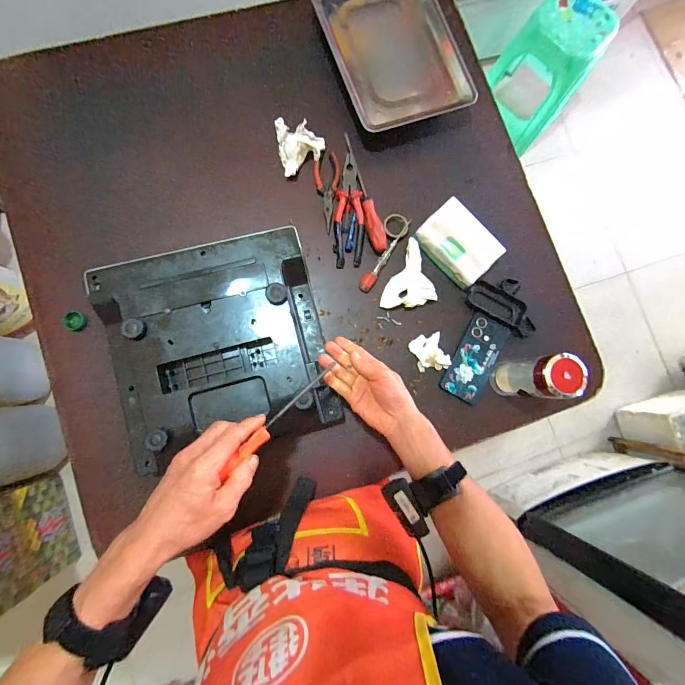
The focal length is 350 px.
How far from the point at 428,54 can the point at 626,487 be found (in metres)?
1.36

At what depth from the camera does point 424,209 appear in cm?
67.6

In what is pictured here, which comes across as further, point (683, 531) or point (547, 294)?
point (683, 531)

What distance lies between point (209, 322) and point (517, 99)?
5.833 feet

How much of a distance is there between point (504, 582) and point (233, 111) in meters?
0.90

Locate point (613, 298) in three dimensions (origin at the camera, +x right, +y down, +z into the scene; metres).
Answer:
(1.151, -0.187, 1.486)

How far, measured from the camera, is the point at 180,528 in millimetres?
326

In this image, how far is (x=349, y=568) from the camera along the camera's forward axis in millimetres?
414

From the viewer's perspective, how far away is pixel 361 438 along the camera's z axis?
624 millimetres

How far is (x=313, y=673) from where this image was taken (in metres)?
0.26

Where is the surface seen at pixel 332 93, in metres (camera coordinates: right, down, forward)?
(-0.020, -0.500, 0.704)

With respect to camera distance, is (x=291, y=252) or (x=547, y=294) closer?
(x=291, y=252)

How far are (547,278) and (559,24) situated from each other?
1103mm

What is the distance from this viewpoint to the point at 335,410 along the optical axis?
57.5 cm

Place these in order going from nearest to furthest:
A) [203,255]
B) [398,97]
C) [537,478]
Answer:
[203,255], [398,97], [537,478]

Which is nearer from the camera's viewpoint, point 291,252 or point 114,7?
point 291,252

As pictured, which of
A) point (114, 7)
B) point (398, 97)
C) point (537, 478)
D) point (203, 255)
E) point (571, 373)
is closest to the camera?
point (571, 373)

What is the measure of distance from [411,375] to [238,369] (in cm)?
30.8

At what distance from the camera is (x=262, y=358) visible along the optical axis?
21.99 inches

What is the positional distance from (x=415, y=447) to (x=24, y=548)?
1.29 m

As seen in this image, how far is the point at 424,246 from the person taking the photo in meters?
0.65

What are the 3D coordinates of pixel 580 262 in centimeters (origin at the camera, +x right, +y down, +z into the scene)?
(111.0, -37.1, 162.9)

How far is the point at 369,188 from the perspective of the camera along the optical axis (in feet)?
2.22
